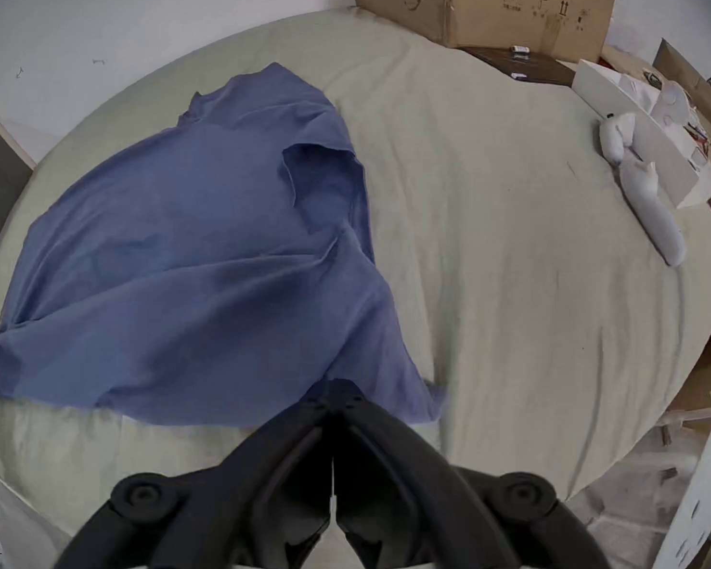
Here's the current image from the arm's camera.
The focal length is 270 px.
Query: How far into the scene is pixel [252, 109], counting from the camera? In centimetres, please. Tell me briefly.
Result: 28.8 cm from the camera.
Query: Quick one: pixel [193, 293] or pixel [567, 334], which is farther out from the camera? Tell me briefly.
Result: Pixel [193, 293], it's more distant.
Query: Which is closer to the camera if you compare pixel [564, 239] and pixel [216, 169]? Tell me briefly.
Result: Pixel [564, 239] is nearer the lens.
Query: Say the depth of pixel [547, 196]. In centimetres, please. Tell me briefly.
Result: 20.1 cm from the camera.
